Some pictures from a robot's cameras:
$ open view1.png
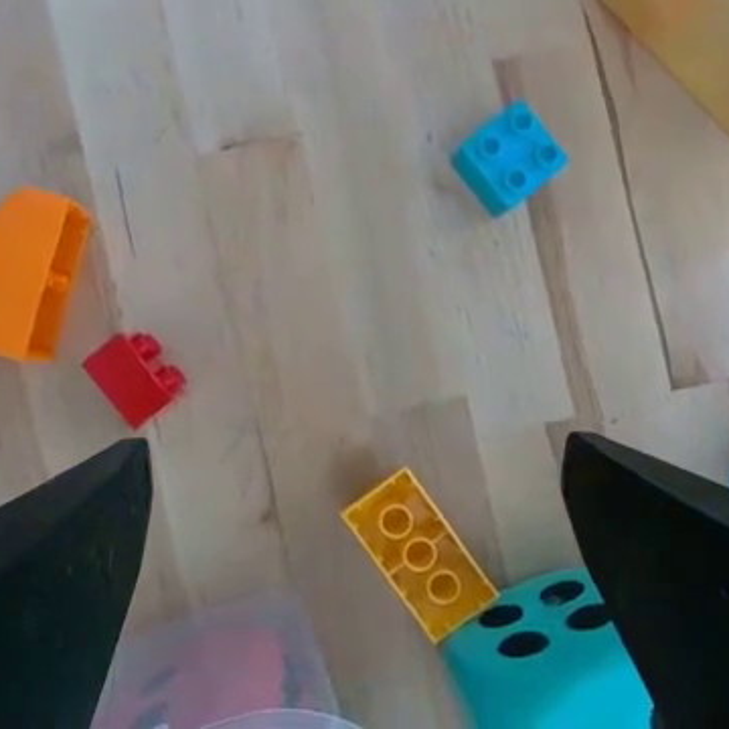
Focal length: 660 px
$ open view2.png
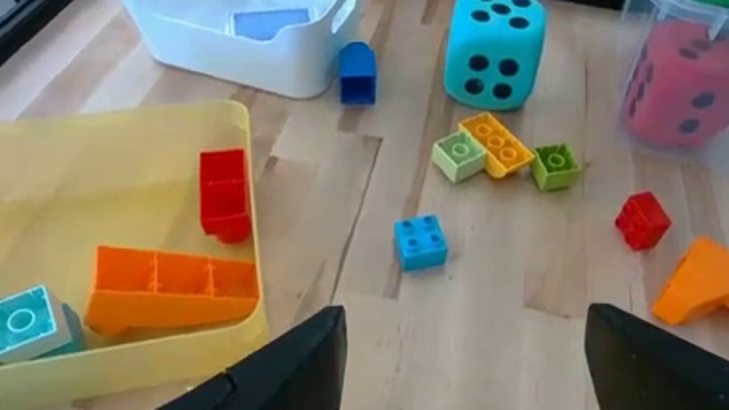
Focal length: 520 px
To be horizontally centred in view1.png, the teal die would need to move left.
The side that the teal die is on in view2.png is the right.
